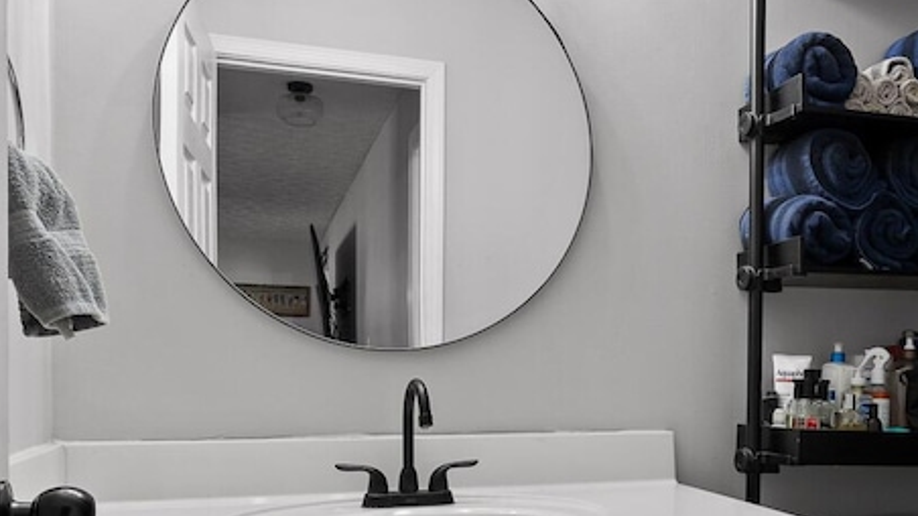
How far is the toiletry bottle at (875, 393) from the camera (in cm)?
200.9
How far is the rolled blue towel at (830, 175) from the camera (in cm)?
197.2
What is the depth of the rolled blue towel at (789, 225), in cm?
191.5
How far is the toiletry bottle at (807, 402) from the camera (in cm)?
195.5
